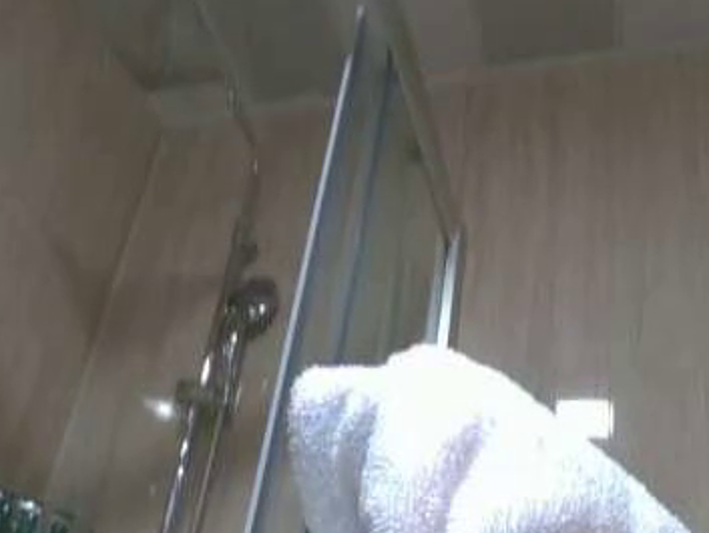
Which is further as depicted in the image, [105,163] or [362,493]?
[105,163]

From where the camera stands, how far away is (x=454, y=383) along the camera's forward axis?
0.212 meters

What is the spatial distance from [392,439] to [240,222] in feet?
4.244

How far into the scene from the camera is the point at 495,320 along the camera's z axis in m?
1.133

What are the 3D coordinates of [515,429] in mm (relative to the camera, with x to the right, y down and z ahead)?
(52, 39, 205)

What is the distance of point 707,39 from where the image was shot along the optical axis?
1220mm

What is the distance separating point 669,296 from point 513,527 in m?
0.977

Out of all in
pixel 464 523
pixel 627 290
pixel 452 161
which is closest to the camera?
pixel 464 523

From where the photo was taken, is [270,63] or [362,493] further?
[270,63]

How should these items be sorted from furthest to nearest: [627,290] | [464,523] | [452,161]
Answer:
[452,161], [627,290], [464,523]

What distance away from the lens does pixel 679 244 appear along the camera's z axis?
1069mm

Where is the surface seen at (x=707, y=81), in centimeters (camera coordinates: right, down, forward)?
(65.3, -25.5, 118.6)

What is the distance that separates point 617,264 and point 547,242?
0.127m

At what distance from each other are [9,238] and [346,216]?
782 mm

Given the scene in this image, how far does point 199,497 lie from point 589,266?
779 mm

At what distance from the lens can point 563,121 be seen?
1265mm

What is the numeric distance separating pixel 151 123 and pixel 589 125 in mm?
1036

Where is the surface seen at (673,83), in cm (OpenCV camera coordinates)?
(60.2, -25.7, 121.3)

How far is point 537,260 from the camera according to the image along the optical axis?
1153 mm

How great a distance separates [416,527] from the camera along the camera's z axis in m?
0.184

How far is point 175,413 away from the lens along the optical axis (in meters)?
1.311

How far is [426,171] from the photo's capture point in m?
1.113

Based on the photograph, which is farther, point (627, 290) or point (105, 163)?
point (105, 163)
